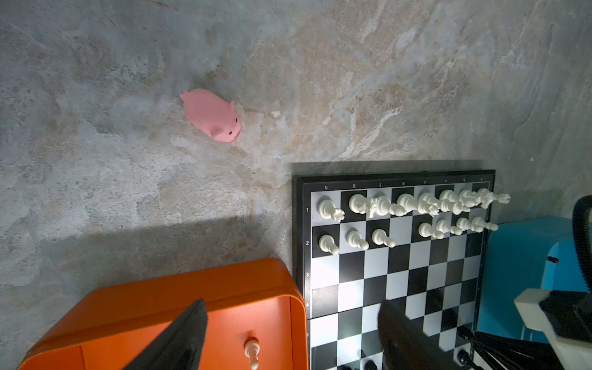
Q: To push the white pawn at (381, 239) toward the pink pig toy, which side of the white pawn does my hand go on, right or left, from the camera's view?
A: right
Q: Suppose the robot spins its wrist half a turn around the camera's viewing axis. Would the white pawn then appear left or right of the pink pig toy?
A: left
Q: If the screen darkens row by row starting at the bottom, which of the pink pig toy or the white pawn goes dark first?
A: the white pawn
